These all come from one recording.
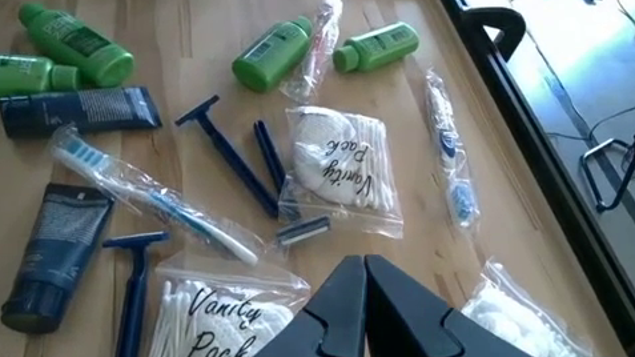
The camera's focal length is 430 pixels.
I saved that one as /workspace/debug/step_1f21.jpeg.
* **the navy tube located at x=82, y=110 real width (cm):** 3
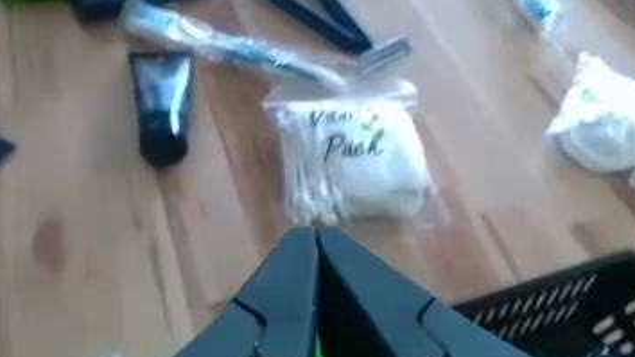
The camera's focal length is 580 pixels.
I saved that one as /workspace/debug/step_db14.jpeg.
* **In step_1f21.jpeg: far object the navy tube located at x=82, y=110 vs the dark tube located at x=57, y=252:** navy tube
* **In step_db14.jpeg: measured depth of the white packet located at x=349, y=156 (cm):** 33
